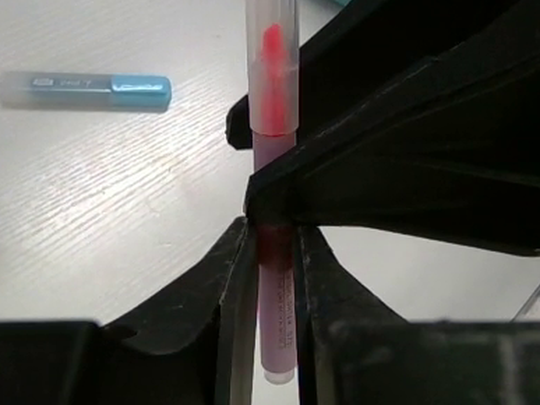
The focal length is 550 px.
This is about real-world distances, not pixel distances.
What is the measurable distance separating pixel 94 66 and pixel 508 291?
0.39m

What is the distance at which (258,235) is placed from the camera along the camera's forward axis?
140 mm

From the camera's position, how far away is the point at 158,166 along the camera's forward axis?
1.335 feet

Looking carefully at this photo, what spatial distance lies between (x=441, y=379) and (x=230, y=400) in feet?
0.20

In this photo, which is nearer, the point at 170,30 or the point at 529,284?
the point at 170,30

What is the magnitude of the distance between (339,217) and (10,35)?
1.193ft

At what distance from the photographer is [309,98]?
0.461 ft

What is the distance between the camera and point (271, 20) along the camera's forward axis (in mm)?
118

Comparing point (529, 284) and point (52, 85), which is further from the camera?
point (529, 284)

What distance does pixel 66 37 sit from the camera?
417mm

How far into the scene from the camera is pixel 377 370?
33 mm

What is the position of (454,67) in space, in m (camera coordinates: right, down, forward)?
(0.037, -0.027, 0.106)

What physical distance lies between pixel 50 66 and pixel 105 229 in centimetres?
13.1

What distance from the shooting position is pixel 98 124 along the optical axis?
403mm

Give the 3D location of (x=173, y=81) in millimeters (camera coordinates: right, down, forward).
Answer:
(-76, -96, 435)

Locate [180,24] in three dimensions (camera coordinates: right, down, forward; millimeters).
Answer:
(-75, -150, 454)

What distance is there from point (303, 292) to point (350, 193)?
43mm

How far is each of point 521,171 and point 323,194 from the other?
47 millimetres

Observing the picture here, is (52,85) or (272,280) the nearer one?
(272,280)

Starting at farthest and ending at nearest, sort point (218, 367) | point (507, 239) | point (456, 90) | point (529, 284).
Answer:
point (529, 284) > point (507, 239) > point (456, 90) > point (218, 367)

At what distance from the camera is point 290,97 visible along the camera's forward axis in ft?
0.42

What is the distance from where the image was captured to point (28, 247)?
36.0cm

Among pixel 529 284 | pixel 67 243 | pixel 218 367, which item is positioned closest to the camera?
pixel 218 367
